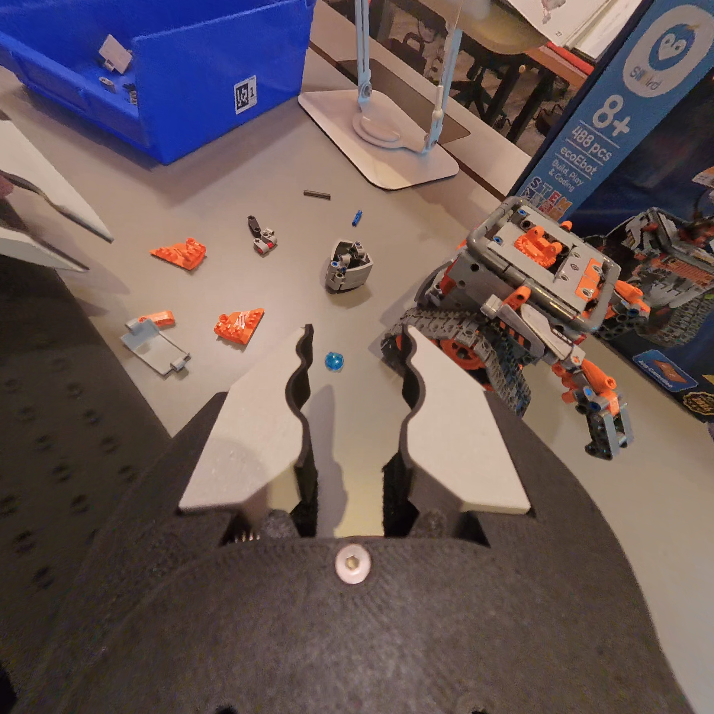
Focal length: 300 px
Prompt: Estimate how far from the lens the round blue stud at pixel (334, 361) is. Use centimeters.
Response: 25.2 centimeters

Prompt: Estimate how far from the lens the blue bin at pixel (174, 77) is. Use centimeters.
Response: 26.9 centimeters

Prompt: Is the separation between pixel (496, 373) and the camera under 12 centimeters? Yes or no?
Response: no

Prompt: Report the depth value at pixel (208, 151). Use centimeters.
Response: 34.5 centimeters

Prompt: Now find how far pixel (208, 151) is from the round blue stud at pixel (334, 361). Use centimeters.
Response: 29.9 centimeters

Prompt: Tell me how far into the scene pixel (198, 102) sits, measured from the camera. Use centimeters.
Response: 30.6 centimeters

